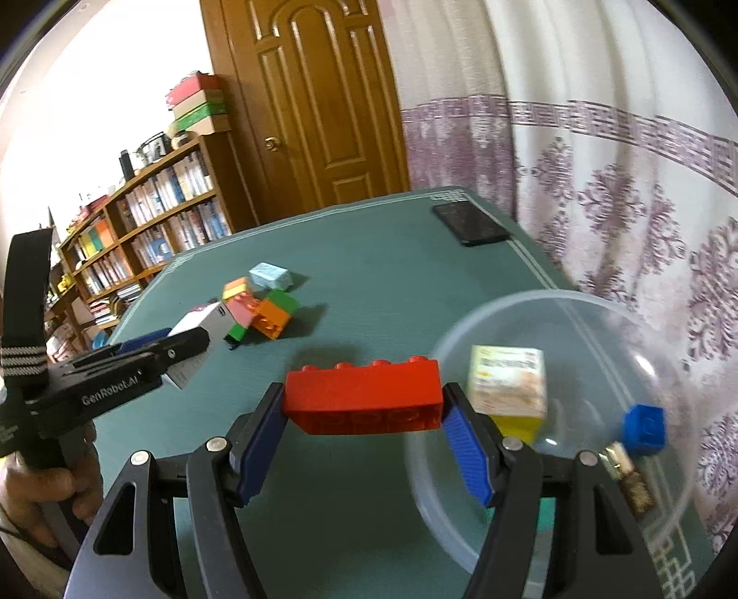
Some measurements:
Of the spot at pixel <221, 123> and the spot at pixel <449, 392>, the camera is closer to the spot at pixel <449, 392>.
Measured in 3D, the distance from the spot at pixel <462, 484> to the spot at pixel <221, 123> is 147.2 centimeters.
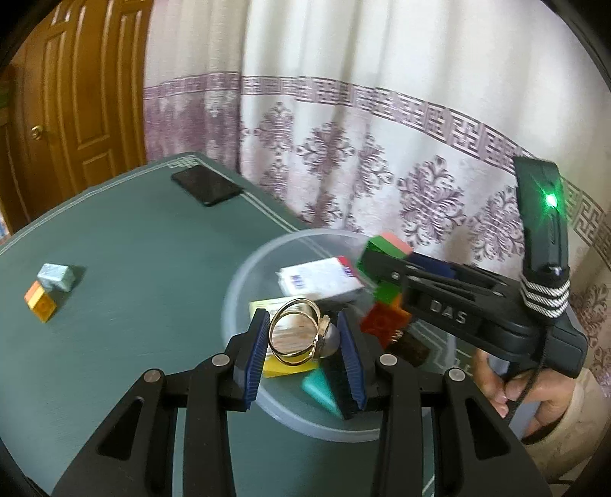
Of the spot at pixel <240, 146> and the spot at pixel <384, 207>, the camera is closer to the spot at pixel <384, 207>.
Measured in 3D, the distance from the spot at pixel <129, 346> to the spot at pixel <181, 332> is 6.1 centimeters.
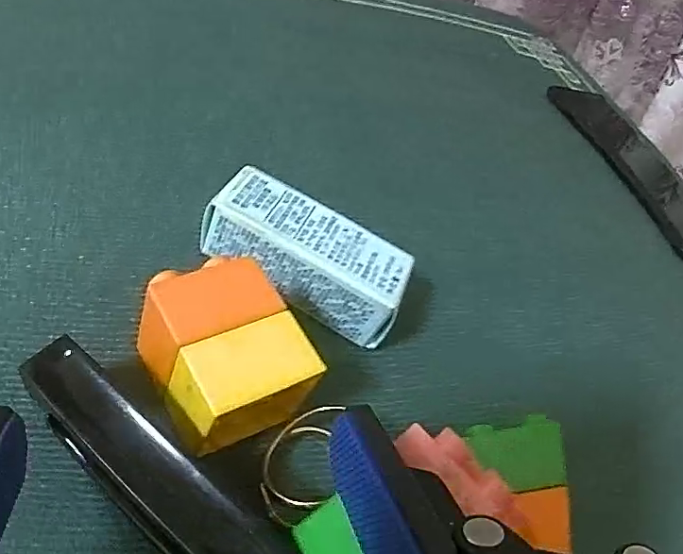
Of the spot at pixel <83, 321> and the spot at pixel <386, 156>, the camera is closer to the spot at pixel <83, 321>.
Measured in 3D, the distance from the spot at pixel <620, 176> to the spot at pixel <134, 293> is 33.1 centimeters.
